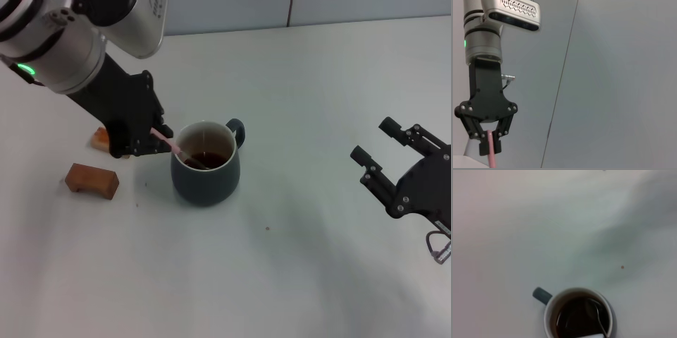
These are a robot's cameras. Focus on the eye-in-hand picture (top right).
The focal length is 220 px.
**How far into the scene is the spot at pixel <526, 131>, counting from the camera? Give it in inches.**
Estimated at 29.3 in.

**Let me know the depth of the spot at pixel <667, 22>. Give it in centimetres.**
I'd say 59.9 cm.

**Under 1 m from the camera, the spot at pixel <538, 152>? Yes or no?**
yes

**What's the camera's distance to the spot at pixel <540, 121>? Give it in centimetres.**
It's about 72.4 cm away.

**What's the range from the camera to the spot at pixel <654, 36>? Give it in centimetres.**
Around 60.4 cm.

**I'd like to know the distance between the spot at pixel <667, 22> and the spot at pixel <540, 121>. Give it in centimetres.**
Close to 46.9 cm.

